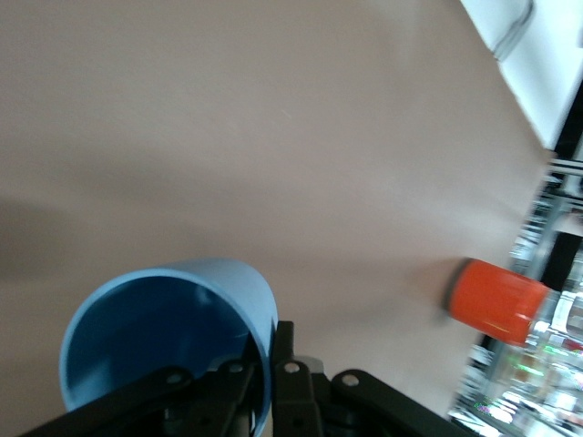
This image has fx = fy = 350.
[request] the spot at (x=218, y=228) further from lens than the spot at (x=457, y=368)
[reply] No
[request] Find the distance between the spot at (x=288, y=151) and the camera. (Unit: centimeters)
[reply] 43
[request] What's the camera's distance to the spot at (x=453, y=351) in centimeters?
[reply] 120
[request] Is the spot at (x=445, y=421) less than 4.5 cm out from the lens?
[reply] No
